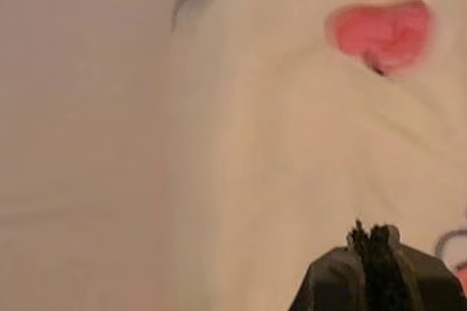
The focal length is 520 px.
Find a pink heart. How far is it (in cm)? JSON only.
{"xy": [387, 35], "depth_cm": 33.9}
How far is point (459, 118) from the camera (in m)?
0.301
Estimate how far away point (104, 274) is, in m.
0.362
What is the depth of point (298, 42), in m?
0.348
